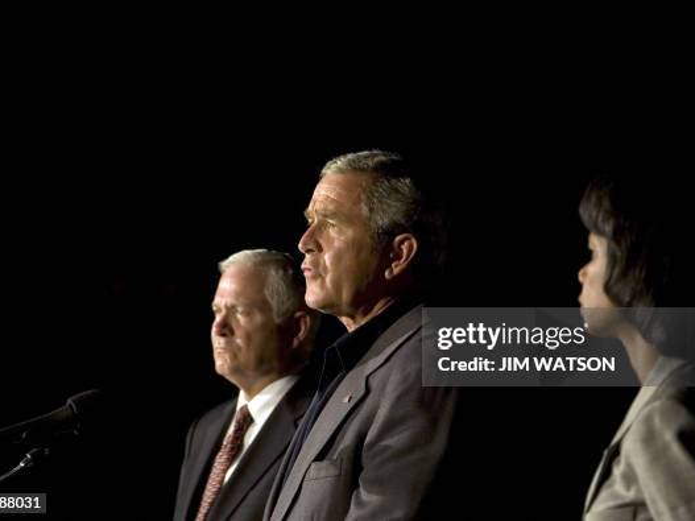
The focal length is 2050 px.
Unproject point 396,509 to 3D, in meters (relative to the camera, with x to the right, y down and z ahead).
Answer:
(0.10, 0.49, 4.05)

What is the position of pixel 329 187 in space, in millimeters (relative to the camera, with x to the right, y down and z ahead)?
(-47, -185, 5242)

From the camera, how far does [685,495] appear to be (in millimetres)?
3058

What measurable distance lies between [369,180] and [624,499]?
207cm

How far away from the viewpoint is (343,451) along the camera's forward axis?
4.38m

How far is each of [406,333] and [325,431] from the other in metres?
0.34

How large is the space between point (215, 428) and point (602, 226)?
3.66 m

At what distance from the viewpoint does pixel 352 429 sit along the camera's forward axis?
4.44 m

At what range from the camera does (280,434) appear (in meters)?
6.24

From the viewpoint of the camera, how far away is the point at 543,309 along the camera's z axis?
5531 millimetres

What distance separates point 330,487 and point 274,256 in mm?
2933

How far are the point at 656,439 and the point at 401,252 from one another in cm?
195

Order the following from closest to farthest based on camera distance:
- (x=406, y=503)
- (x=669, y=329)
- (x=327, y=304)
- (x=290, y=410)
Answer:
(x=669, y=329), (x=406, y=503), (x=327, y=304), (x=290, y=410)

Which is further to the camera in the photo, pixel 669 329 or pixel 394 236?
pixel 394 236

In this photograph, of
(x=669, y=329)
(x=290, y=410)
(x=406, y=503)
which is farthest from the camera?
(x=290, y=410)

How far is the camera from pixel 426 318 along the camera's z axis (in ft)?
15.8

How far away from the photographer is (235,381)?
693 centimetres

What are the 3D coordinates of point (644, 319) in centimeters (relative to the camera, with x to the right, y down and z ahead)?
(50, 10, 344)

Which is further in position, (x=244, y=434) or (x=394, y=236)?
(x=244, y=434)

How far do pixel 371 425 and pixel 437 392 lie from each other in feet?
0.55

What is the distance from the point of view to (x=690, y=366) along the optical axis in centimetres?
336

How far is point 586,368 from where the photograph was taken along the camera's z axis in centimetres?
528

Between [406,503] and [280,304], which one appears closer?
[406,503]
